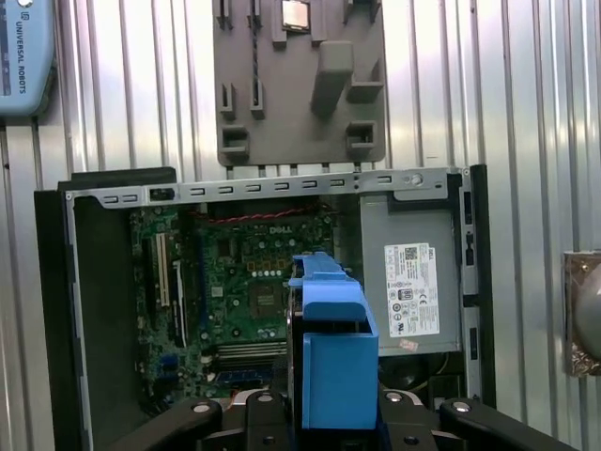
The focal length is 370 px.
How far is the spot at pixel (52, 158) from me, looking through this camera in inches? Reply in plain English.
Answer:
I'd say 18.3 in.
how far away is the spot at pixel (489, 188) from the camera in this shot
[inches] Reply in plain English.
Answer:
18.6 in.
At what distance from the camera does the spot at pixel (230, 334) appear in inches? Reply in plain English.
Answer:
The depth is 17.8 in.
Tell me the distance from the viewpoint to the spot at pixel (248, 408). [inches] Reply in plain English.
Answer:
Close to 4.2 in.
Please report the distance between the lens and the spot at pixel (237, 427). [inches] Reply in plain English.
Answer:
About 4.2 in.
what's the real distance the spot at pixel (230, 334) to the spot at pixel (274, 411)
[inches] Reply in plain English.
Answer:
Best guess: 14.3 in.
is the spot at pixel (274, 411) closer than 2 in to the camera
Answer:
No.
Please report the distance between the lens and the spot at pixel (333, 35). [inches] Reply in plain English.
Answer:
Looks like 18.0 in.
